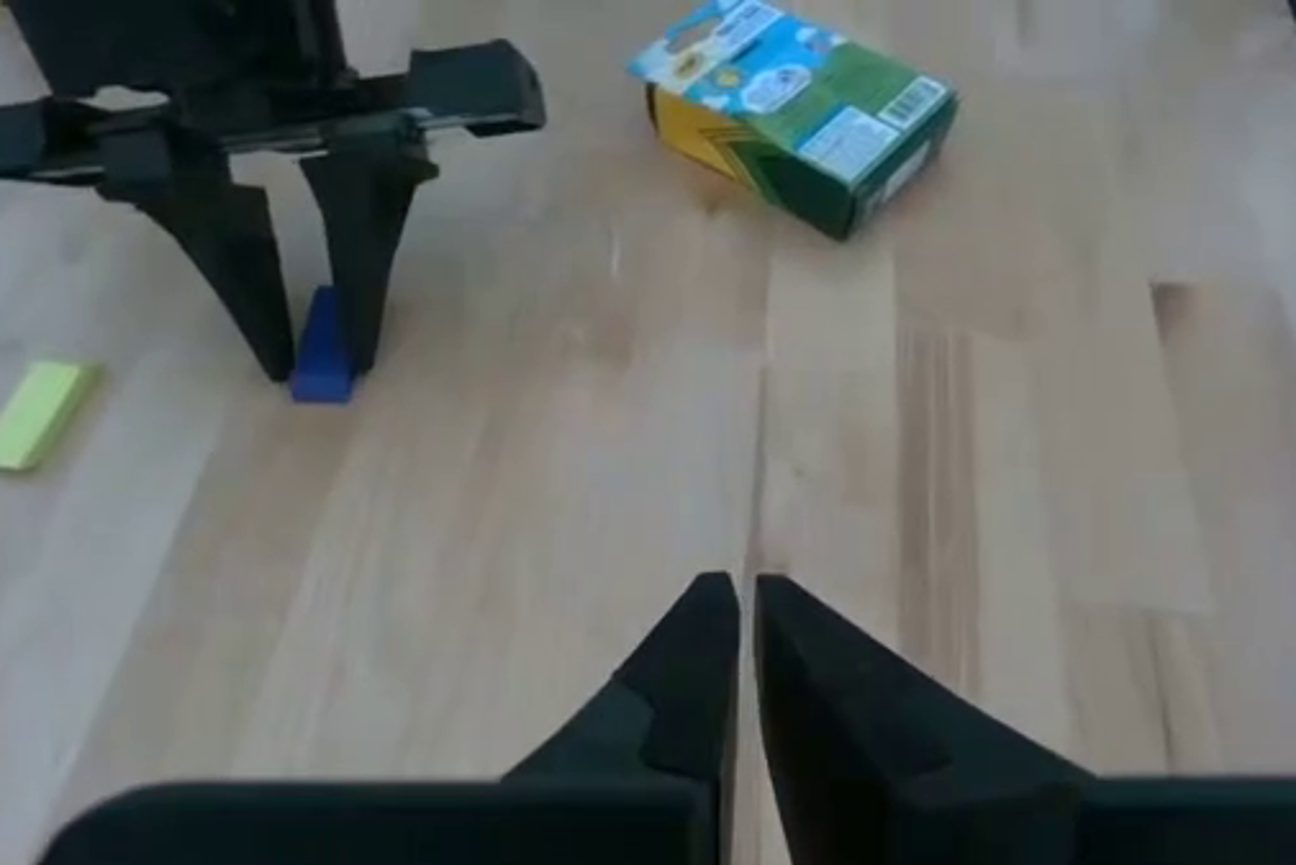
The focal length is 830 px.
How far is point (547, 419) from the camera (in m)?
0.290
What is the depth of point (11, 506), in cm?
28.2
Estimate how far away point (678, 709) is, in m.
0.069
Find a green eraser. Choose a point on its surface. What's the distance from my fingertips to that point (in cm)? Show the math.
Where the fingertips would meet: pixel (748, 615), depth ≈ 11.0 cm
Green eraser: pixel (57, 383), depth ≈ 30.0 cm
Ahead = object depth − fingertip depth = 30.0 − 11.0 = 19.0 cm
Right of the fingertips ≈ -23.4 cm
Down from the fingertips ≈ -5.0 cm
Total distance = √(ahead² + right² + down²) = √(19.0² + (-23.4)² + (-5.0)²) = 30.6 cm
